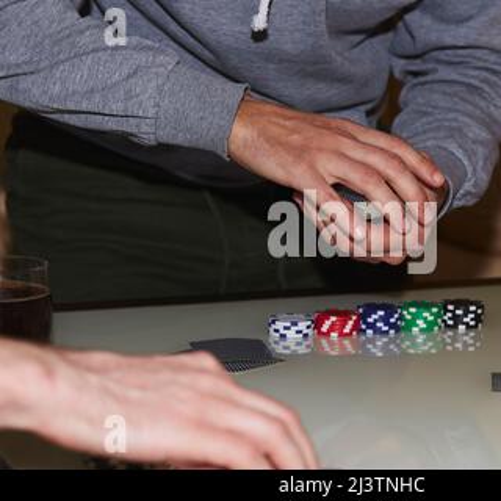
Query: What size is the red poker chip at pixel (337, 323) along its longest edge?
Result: 3.9cm
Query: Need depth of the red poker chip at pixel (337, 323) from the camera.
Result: 160.1cm
